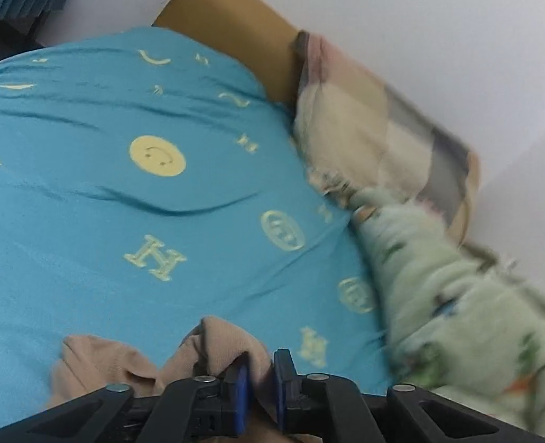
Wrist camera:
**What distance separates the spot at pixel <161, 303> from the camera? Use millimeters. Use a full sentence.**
The depth of the spot at pixel <161, 303> is 303 mm.

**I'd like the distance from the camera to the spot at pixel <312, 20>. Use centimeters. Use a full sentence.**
The estimated depth of the spot at pixel <312, 20> from the camera is 100.0 cm.

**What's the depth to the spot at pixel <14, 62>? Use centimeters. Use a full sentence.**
The distance between the lens and the spot at pixel <14, 62> is 37.2 cm.

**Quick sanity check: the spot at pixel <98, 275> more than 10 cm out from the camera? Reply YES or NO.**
YES.

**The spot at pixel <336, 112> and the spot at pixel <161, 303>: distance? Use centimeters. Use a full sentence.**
The distance of the spot at pixel <336, 112> from the spot at pixel <161, 303> is about 65.5 cm.

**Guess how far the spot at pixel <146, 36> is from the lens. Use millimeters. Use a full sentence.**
The range from the camera to the spot at pixel <146, 36> is 697 mm.

